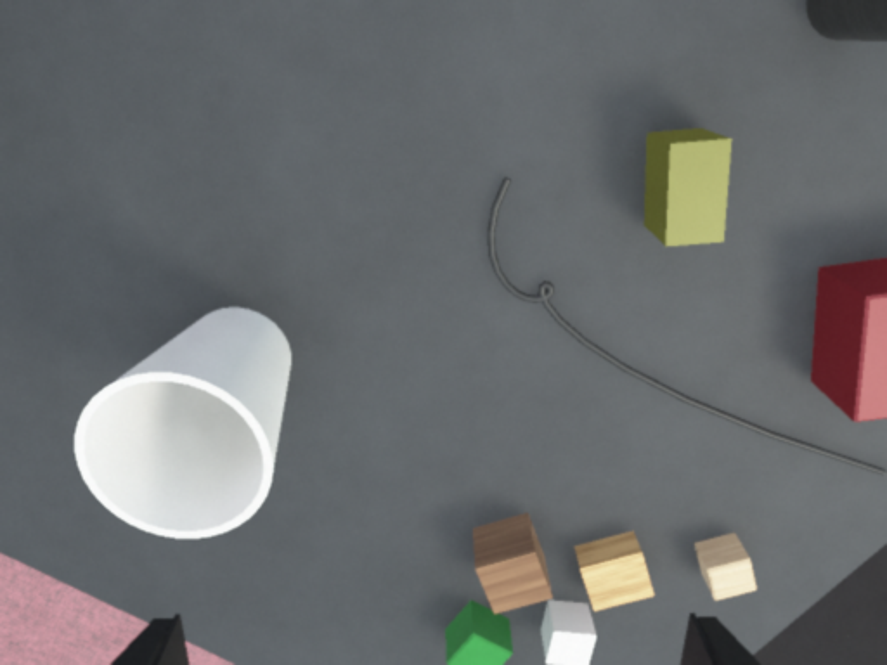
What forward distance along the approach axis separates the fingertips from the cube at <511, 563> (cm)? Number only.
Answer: 18.1
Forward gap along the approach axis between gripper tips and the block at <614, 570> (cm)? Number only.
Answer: 19.5
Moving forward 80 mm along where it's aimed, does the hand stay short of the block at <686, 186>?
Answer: yes
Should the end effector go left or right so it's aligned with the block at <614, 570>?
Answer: right
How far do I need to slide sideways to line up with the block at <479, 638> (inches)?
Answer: right 0.9
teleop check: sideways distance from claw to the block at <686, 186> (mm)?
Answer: right 100
